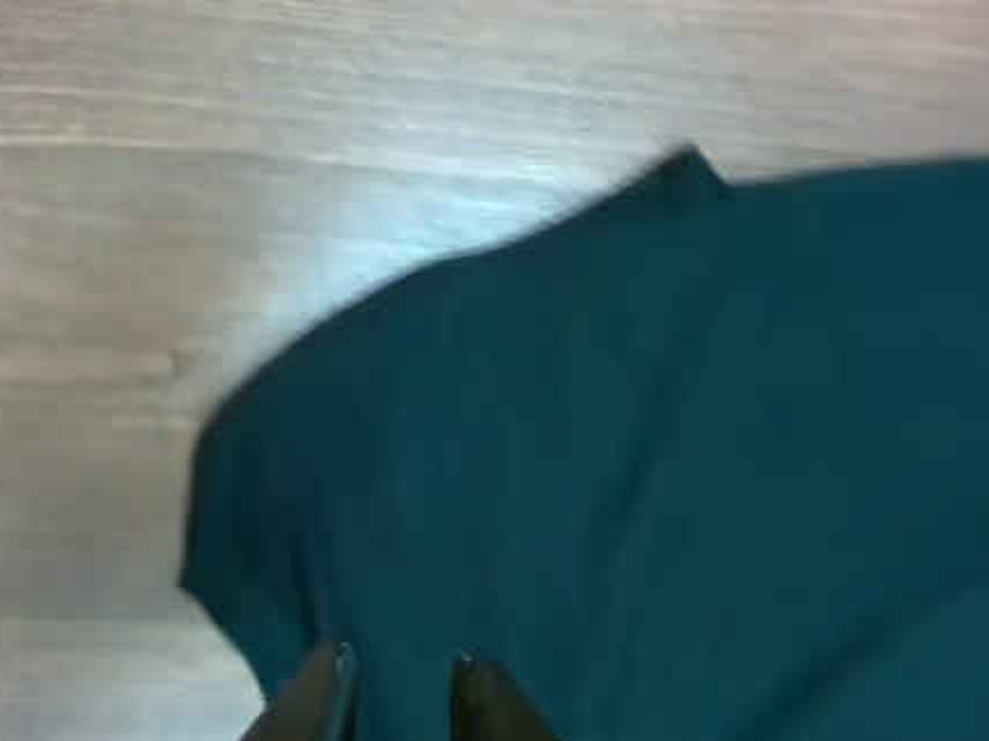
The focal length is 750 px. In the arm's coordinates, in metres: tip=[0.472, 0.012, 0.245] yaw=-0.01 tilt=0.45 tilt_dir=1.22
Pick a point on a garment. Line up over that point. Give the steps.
Garment: pixel (698, 457)
Spot straight below the gripper: (322, 468)
Error right in the image ≈ 0.184 m
Error up in the image ≈ 0.004 m
Image right, in the arm's axes = (cos(yaw), sin(yaw)) = (cos(-0.01), sin(-0.01)) = (1.000, -0.010)
Image up, in the arm's axes = (-sin(yaw), cos(yaw)) = (0.010, 1.000)
Move = error right × image right + error up × image up = 0.184 × (1.000, -0.010) + 0.004 × (0.010, 1.000) = (0.184, 0.002) m
New position = tip + move = (0.472, 0.012) + (0.184, 0.002) = (0.656, 0.014) m
Distance to move = √(0.184² + 0.002²) = 0.184 m
Lined up before the move (within 0.02 m)? 0.184 ≥ 0.02, so no
